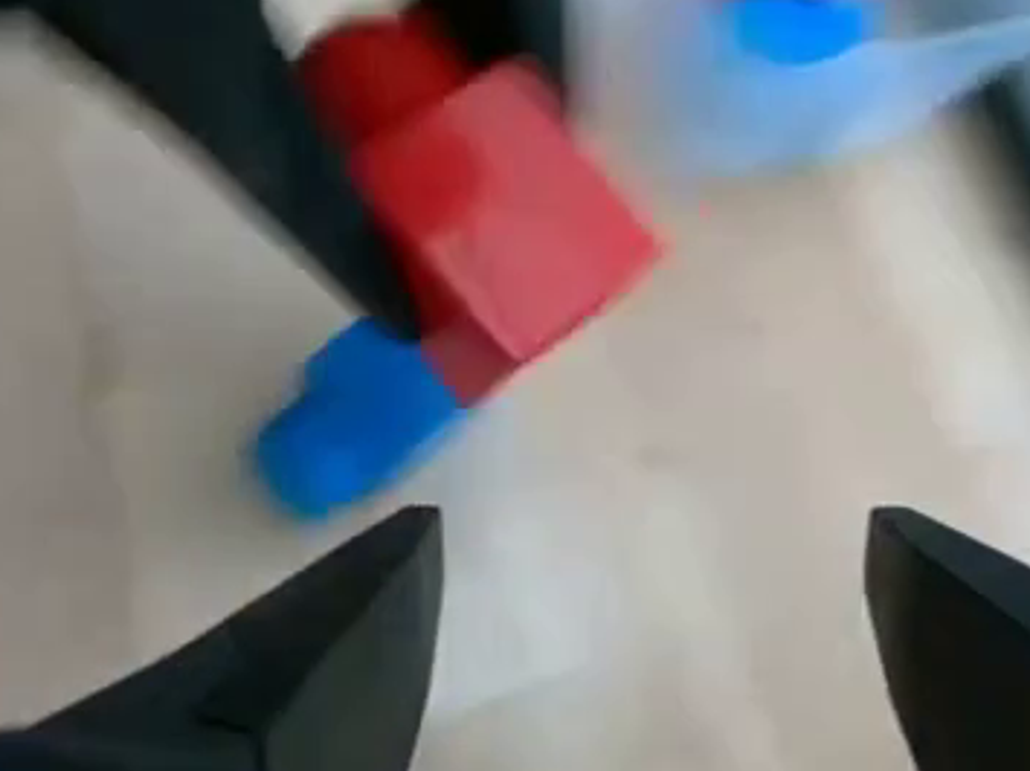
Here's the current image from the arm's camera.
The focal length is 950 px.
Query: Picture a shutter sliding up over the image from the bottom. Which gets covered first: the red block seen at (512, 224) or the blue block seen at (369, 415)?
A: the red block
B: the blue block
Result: B
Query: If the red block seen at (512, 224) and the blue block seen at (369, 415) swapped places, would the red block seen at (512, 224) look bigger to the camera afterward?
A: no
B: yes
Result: A
